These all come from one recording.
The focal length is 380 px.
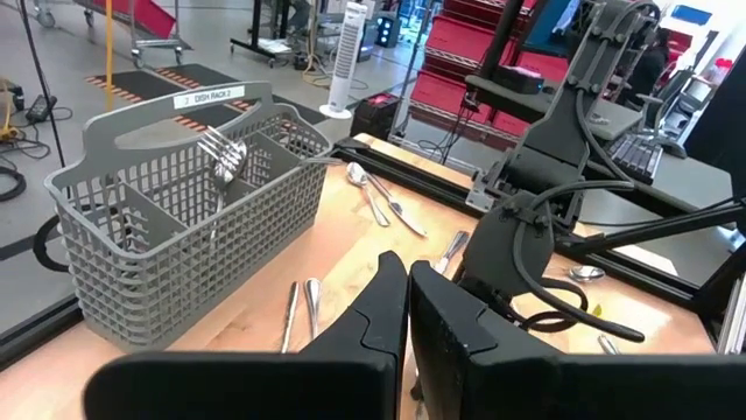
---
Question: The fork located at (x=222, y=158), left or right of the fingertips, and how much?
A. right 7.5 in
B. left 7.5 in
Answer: B.

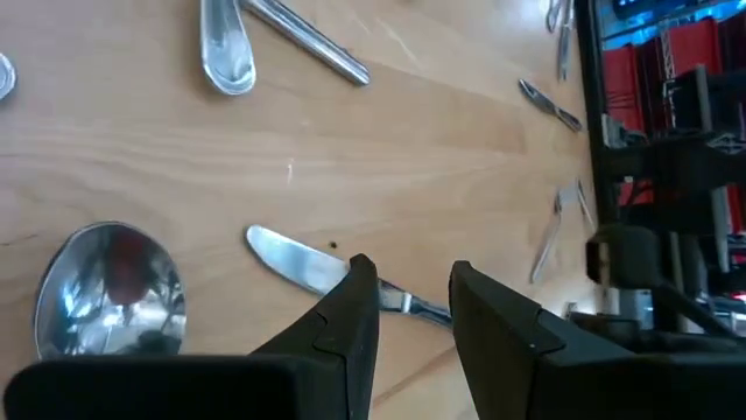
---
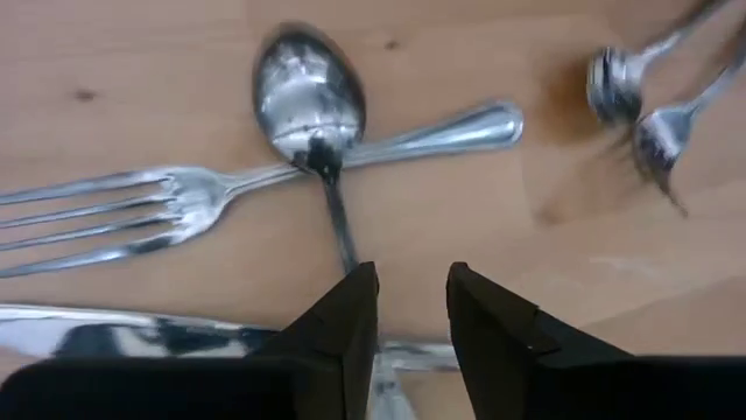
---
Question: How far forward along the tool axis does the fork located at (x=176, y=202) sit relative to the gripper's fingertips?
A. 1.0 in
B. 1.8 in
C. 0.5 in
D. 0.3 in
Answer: A.

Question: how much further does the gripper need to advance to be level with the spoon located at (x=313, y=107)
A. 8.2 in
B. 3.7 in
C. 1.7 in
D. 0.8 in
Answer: C.

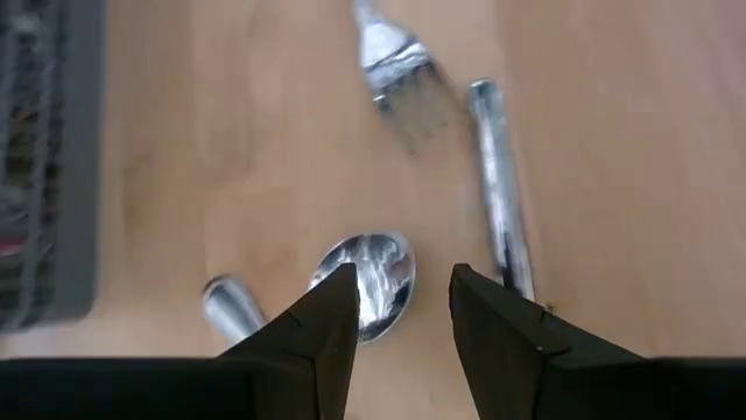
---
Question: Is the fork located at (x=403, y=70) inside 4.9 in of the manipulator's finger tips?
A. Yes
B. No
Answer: A.

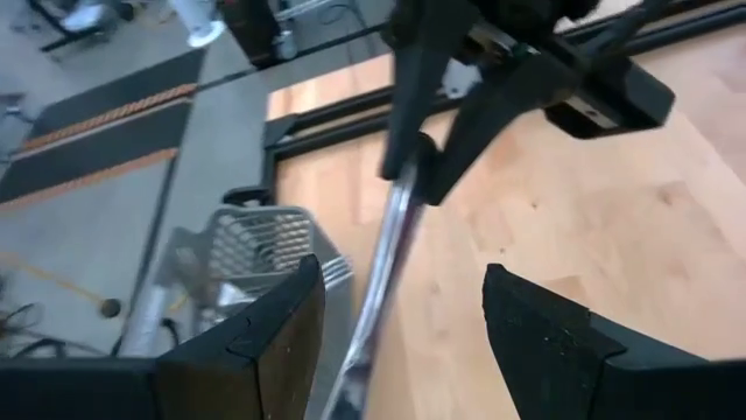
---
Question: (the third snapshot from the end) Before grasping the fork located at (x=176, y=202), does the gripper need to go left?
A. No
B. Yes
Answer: B.

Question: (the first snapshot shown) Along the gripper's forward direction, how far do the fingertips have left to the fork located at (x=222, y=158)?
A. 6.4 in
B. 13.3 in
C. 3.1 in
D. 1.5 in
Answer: B.

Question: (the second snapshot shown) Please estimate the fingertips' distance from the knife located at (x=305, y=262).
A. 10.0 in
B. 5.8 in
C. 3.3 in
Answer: C.

